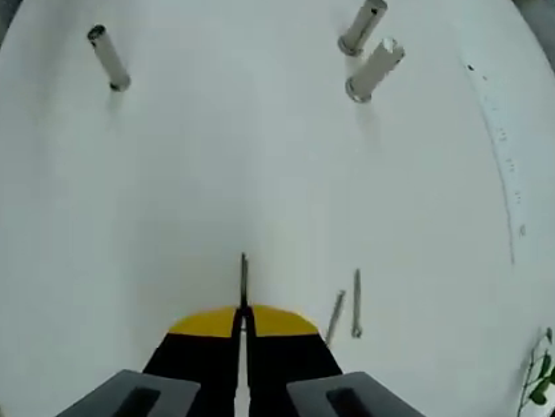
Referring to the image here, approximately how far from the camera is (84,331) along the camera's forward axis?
153 mm

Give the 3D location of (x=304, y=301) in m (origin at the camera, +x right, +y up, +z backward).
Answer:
(0.020, -0.066, -0.192)

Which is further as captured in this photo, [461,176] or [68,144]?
[461,176]

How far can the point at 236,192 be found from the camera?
0.630ft

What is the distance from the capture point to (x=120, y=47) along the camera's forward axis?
0.188 meters

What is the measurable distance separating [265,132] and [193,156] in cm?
5.6

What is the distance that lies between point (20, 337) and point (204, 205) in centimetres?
19.1

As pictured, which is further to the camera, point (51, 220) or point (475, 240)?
point (475, 240)

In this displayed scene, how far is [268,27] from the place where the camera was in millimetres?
221

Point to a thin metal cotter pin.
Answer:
(244, 281)

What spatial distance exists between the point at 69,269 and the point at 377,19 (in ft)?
1.017

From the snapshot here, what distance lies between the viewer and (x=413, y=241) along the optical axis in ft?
0.718

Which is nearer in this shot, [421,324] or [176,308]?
[176,308]

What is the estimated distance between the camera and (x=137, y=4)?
0.197 metres

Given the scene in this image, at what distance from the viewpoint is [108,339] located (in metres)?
0.156

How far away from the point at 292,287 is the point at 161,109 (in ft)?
0.525

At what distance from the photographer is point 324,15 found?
0.239 metres

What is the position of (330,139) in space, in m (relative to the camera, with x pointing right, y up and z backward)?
(0.043, 0.053, -0.215)
